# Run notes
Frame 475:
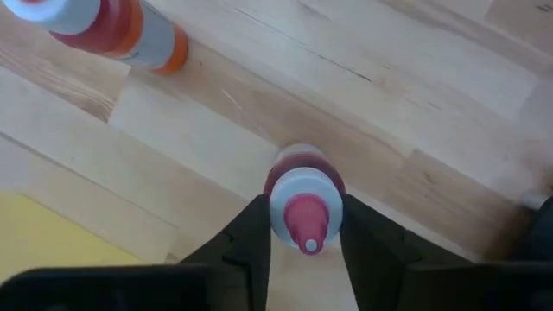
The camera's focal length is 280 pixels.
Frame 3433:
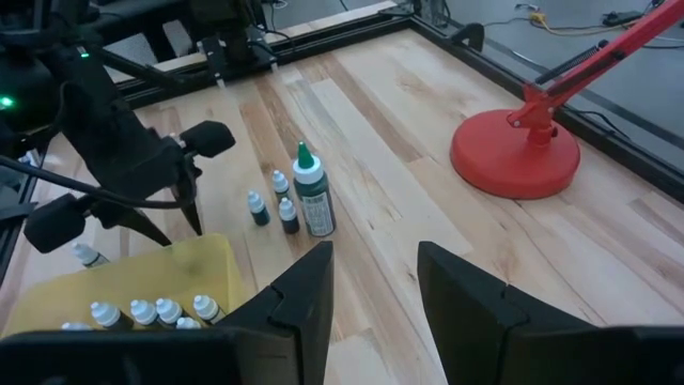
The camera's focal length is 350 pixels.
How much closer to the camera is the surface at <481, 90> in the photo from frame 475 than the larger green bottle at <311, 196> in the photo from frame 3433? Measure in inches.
6.6
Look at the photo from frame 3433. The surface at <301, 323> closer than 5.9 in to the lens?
Yes.
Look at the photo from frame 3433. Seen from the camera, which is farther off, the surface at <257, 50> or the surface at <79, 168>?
surface at <257, 50>
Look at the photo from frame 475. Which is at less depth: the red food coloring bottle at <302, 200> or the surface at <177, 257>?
red food coloring bottle at <302, 200>
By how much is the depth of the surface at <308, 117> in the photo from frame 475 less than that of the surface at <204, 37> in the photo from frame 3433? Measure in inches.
20.3
